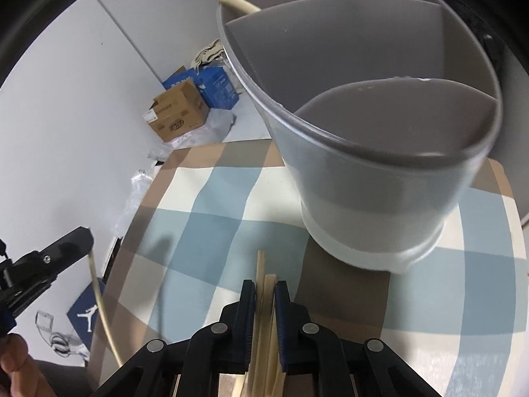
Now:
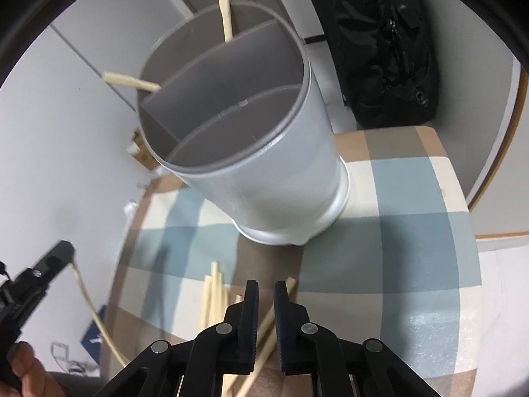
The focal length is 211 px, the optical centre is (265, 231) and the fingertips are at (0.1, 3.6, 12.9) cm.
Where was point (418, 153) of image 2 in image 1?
[493, 189]
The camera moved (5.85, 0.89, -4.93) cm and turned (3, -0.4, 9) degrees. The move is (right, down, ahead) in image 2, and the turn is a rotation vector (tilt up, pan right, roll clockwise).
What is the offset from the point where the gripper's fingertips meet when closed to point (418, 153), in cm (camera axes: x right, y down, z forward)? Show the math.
Same point in image 1: (493, 189)
Lens distortion: too large to triangulate
Depth: about 15.7 cm
Right of the camera: about 15.1 cm
Down from the camera: about -7.8 cm
Offset = (right, down, depth) - fingertips = (15.1, -7.8, 15.7) - (0.1, 3.6, 12.9) = (15.0, -11.4, 2.8) cm
Would closing now pinch that exact spot? no
